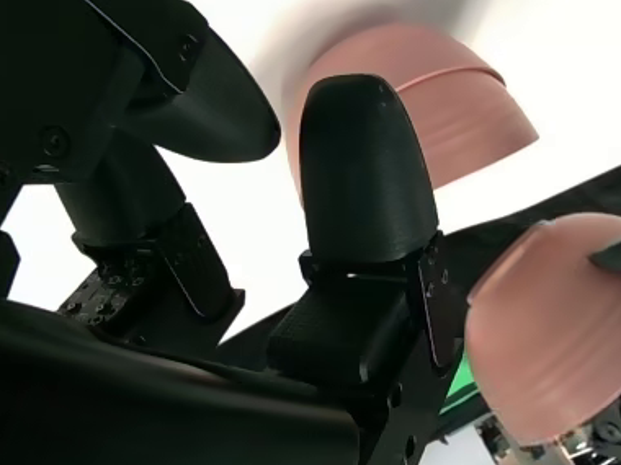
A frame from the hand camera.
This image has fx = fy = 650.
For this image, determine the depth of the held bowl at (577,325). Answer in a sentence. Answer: The camera is separated from the held bowl at (577,325) by 27.5 centimetres.
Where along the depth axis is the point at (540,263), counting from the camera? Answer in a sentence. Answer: From the lens, the point at (540,263) is about 29.0 centimetres away.
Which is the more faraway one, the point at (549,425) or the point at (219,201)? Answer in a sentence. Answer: Out of the point at (549,425) and the point at (219,201), the one further from the camera is the point at (219,201).
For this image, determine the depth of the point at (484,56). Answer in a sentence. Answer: Along the camera's viewing axis, the point at (484,56) is 39.4 centimetres out.
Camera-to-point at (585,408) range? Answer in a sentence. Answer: Judging by eye, the point at (585,408) is 27.2 centimetres from the camera.
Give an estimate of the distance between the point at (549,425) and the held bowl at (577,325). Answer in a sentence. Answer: The straight-line distance between the point at (549,425) and the held bowl at (577,325) is 4.8 centimetres.
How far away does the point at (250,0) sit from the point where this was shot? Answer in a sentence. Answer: The distance from the camera to the point at (250,0) comes out to 27.2 centimetres.
